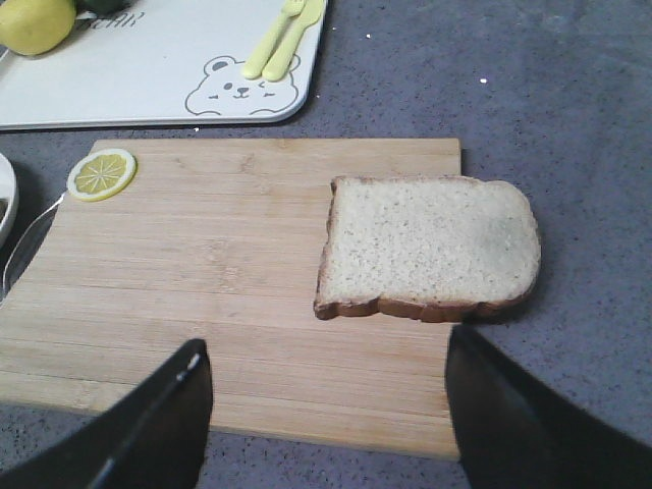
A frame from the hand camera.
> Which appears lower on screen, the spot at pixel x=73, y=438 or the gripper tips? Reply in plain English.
The spot at pixel x=73, y=438 is lower in the 2D image.
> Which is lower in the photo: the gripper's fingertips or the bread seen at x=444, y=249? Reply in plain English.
The gripper's fingertips are lower in the photo.
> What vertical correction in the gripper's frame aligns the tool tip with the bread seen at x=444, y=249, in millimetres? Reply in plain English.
The gripper's vertical error to the bread seen at x=444, y=249, expressed in its own frame, is 53 millimeters down.
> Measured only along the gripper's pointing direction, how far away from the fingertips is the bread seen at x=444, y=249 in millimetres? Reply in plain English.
The fingertips would come level with the bread seen at x=444, y=249 after a forward move of 204 millimeters.
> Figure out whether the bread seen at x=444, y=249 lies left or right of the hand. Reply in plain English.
To bring the tool in line with the bread seen at x=444, y=249, nudge it right.
